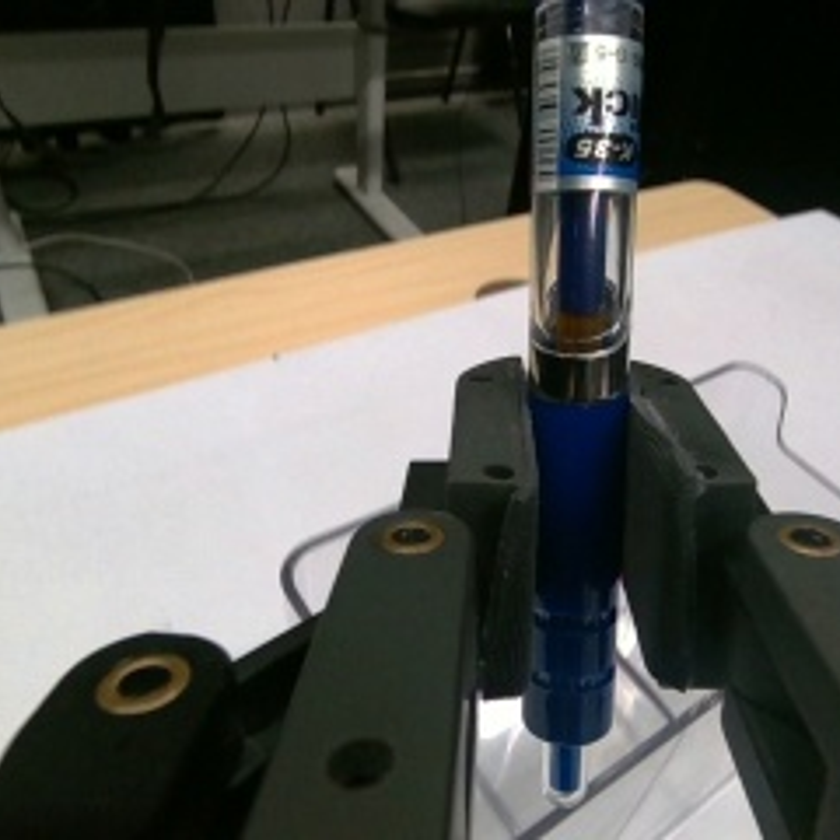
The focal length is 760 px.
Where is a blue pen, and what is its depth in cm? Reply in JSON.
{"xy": [572, 92], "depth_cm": 9.3}
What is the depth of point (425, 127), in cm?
214.0
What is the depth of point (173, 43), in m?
1.309
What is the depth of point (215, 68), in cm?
137.5
